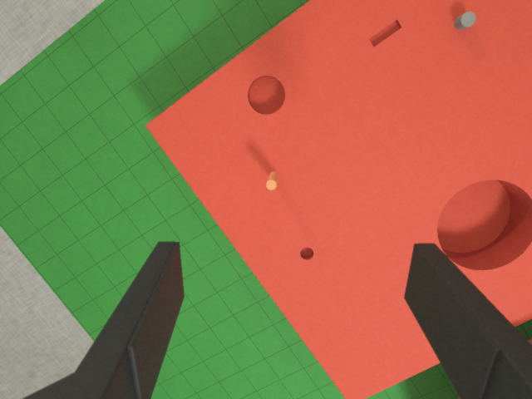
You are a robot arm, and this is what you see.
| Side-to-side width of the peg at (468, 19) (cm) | 0.6 |
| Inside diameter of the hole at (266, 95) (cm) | 1.9 |
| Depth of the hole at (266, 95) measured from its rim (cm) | 0.9 |
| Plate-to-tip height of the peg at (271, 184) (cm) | 2.4 |
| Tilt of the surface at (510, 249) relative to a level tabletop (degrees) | 90 |
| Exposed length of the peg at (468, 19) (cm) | 0.8 |
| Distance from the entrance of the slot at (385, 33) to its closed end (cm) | 0.3 |
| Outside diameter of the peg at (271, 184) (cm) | 0.5 |
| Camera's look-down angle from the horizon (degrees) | 75 |
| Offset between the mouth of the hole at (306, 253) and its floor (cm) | 0.6 |
